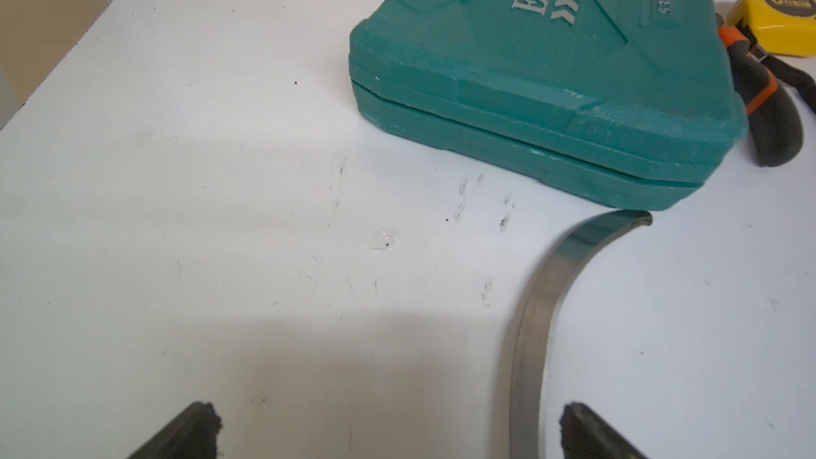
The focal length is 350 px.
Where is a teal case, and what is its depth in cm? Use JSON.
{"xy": [541, 50], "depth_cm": 17.6}
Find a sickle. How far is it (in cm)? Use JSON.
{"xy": [529, 322], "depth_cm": 16.0}
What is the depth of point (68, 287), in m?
0.171
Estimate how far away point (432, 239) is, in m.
0.183
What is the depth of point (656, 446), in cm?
13.4
